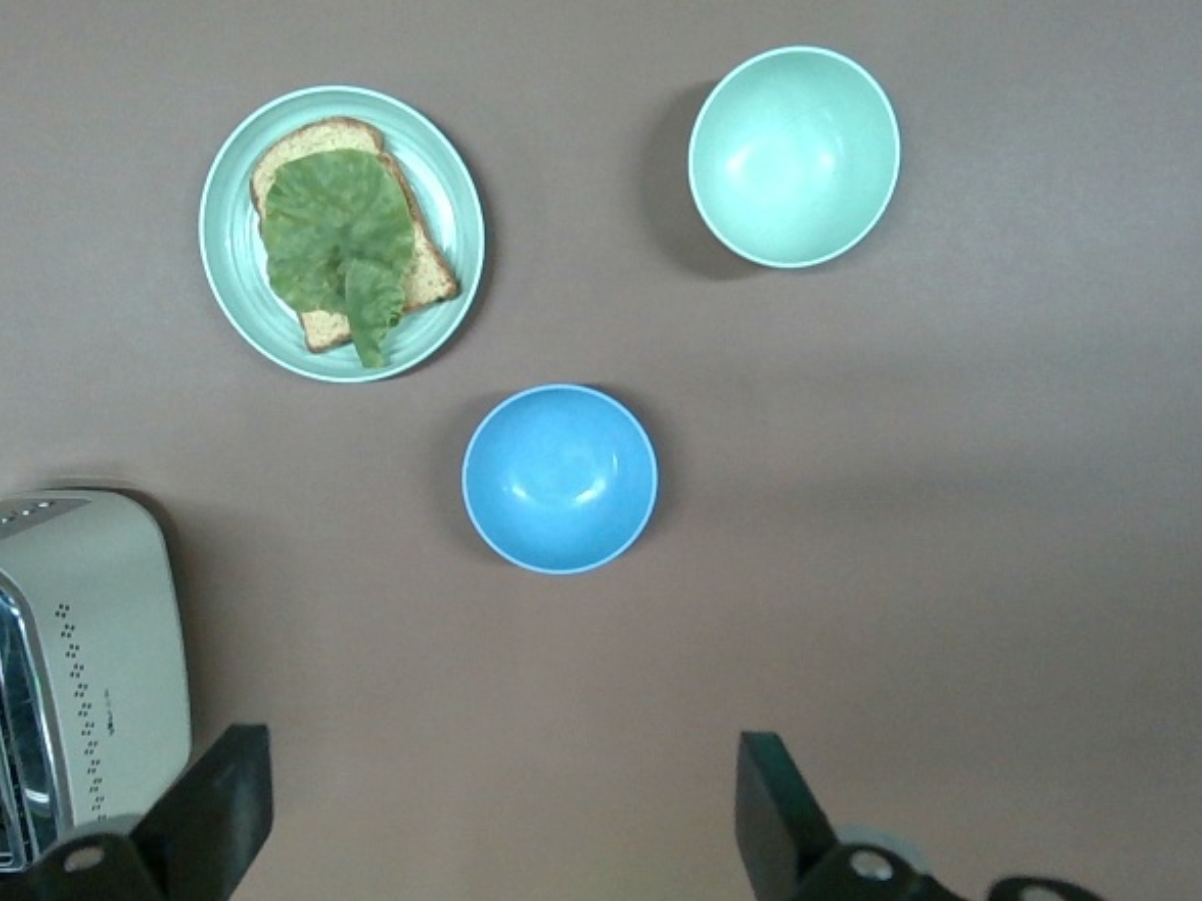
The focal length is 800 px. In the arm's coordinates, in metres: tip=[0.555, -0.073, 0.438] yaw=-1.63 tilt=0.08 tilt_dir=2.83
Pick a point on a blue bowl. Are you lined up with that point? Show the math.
Blue bowl: pixel (561, 466)
Spot straight below the gripper: (554, 459)
Offset right in the picture ≈ 0.005 m
Offset up in the picture ≈ -0.006 m
Picture right, in the arm's axes = (cos(yaw), sin(yaw)) = (cos(-1.63), sin(-1.63)) = (-0.059, -0.998)
Picture up, in the arm's axes = (-sin(yaw), cos(yaw)) = (0.998, -0.059)
Move = offset right * picture right + offset up * picture up = 0.005 * (-0.059, -0.998) + (-0.006) * (0.998, -0.059) = (-0.006, -0.005) m
Goal = tip + move = (0.555, -0.073) + (-0.006, -0.005) = (0.549, -0.078) m
Distance to move = sqrt((-0.006)^2 + (-0.005)^2) = 0.008 m
Lined up (within 0.02 m)? 0.008 < 0.02, so yes
